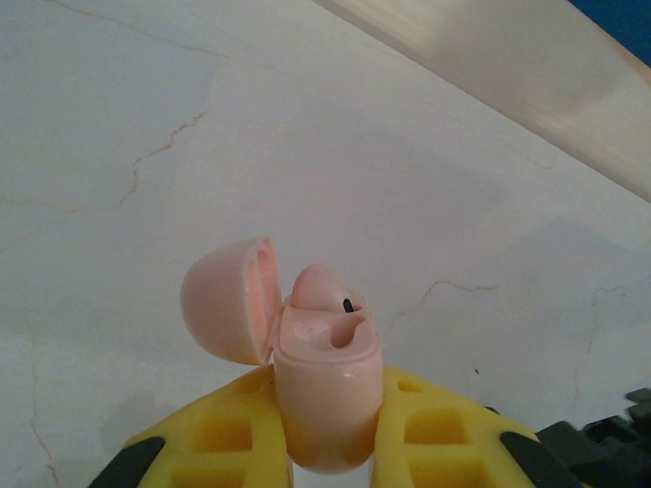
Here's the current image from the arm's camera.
- the spot at (159, 65) compared to the charging case seen at (324, 391), nearer: charging case seen at (324, 391)
- the spot at (10, 86) camera depth (mm): 214
- the spot at (2, 308) z-depth (mm): 167
- the spot at (366, 225) depth (from camera) (mm): 300
- the spot at (249, 31) camera range (mm): 342
- depth of the spot at (584, 364) (mm): 354
- true distance the charging case seen at (324, 391) to the spot at (366, 225) (mm): 240
